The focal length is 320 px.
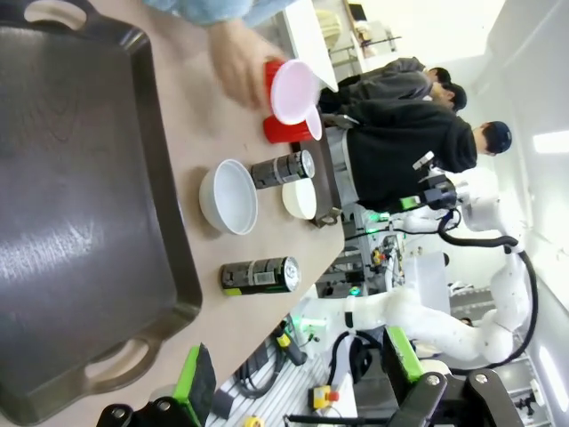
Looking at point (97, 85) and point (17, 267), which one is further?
point (97, 85)

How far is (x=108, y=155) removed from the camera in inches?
12.86

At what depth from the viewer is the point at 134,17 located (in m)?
0.374

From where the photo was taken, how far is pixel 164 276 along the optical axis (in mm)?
387

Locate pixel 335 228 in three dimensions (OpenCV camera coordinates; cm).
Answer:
(18.7, 2.5, 102.9)

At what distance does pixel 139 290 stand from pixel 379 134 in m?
1.073

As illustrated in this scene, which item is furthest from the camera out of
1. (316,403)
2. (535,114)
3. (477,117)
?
(477,117)

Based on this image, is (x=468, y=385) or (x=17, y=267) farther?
(x=17, y=267)

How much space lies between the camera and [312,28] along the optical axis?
142.0 cm

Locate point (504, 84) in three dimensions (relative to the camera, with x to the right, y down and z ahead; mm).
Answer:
(2928, -1759, 3164)

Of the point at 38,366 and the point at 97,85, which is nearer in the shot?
the point at 38,366

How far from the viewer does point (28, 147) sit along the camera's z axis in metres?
0.235

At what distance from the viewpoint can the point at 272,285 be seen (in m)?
0.442

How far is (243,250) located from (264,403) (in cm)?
55.4

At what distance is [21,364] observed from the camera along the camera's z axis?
0.654 feet

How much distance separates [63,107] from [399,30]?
457.3 centimetres

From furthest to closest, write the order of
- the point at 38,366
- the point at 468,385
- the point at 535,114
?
the point at 535,114
the point at 38,366
the point at 468,385

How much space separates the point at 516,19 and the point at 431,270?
297.6cm

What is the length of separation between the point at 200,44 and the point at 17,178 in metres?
0.420

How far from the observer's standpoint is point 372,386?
10.247 feet

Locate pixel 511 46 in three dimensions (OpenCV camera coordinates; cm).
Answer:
(276.1, -204.9, 267.2)

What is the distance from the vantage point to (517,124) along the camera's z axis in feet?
10.250

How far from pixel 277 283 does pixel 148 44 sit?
370 mm
